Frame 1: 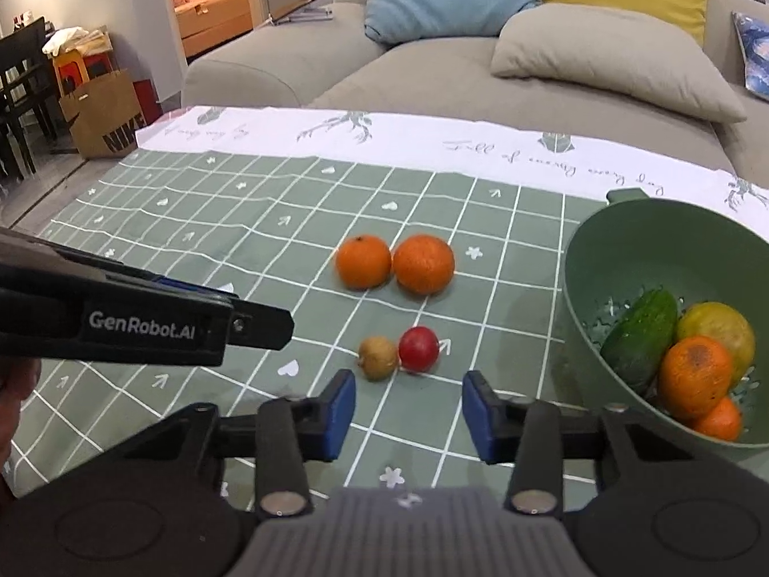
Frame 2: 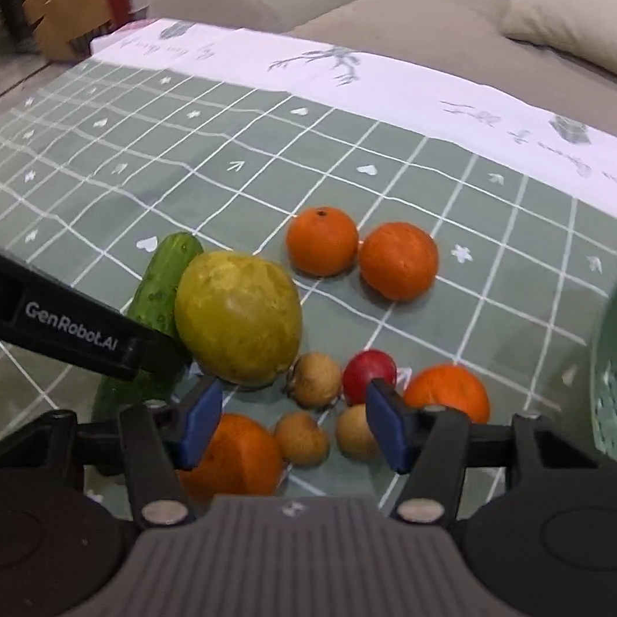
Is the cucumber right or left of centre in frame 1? right
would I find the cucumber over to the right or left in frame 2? left
